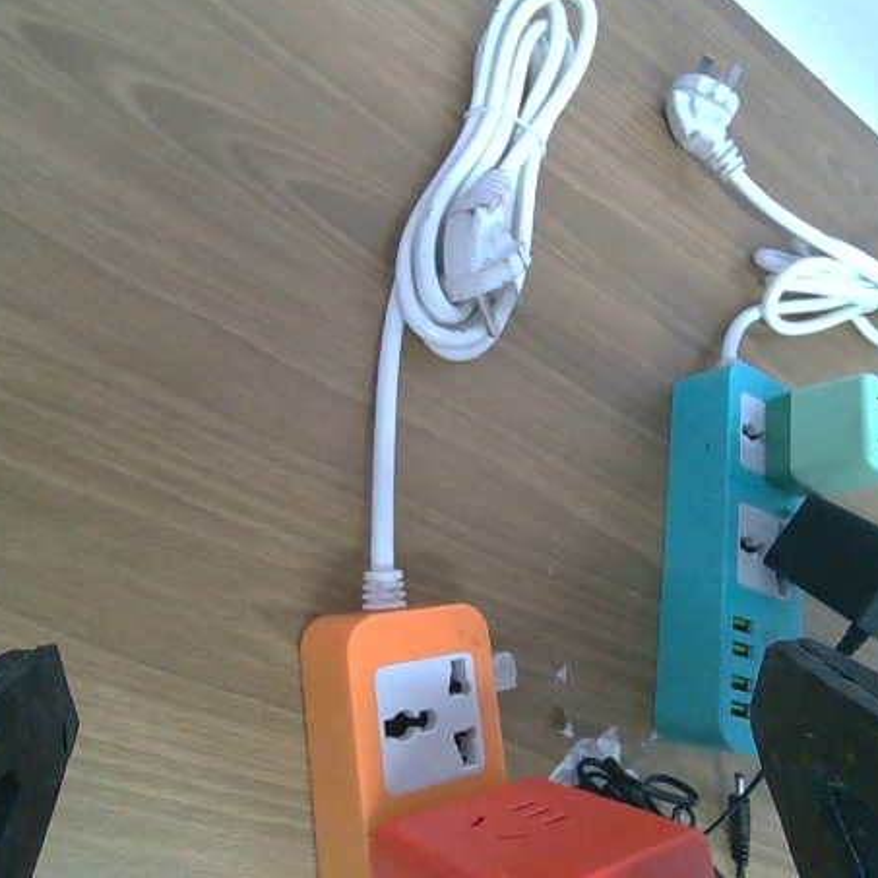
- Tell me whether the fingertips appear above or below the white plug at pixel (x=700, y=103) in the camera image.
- below
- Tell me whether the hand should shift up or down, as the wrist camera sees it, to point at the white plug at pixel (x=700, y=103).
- up
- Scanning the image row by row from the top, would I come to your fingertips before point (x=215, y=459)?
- no
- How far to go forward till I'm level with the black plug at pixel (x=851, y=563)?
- 0.151m
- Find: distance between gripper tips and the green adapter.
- 0.262m
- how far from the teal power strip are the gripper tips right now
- 0.233m
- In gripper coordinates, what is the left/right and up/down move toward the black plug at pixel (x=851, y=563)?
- right: 0.159m and down: 0.090m
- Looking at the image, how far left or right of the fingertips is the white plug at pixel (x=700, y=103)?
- right: 0.145m
